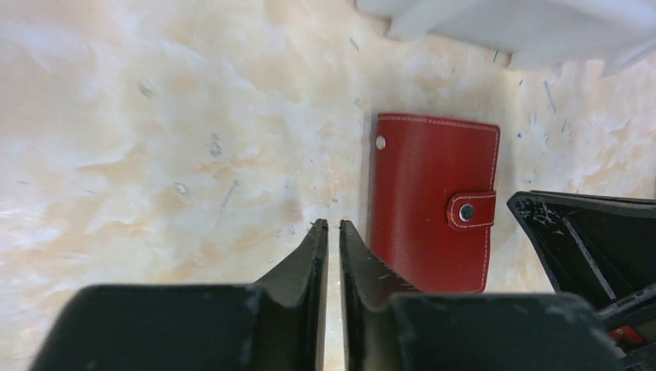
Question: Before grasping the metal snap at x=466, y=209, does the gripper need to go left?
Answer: No

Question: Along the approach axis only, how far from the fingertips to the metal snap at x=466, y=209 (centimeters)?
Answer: 2.9 centimeters in the pointing direction.

